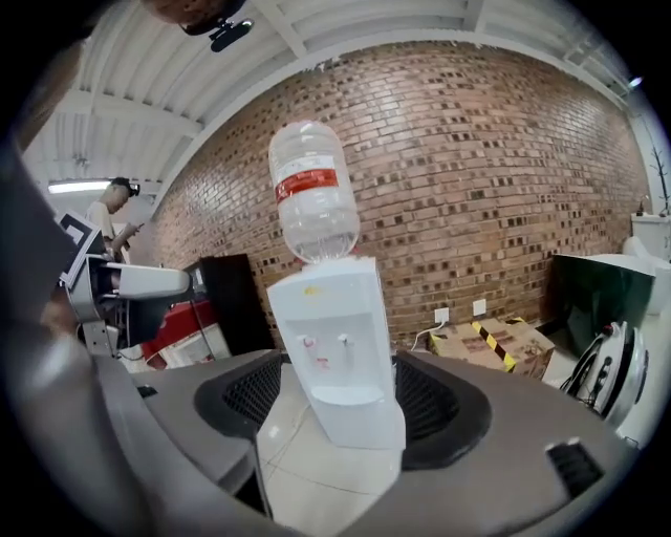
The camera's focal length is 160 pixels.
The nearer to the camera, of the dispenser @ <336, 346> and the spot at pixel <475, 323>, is the dispenser @ <336, 346>.
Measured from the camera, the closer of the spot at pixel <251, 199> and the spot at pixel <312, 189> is the spot at pixel <312, 189>.
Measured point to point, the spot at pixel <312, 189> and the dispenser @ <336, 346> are 0.424 m apart.
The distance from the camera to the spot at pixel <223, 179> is 1.127 m.
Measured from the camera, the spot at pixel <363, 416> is 0.433 m away.
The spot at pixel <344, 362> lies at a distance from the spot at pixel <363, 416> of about 0.248 m.
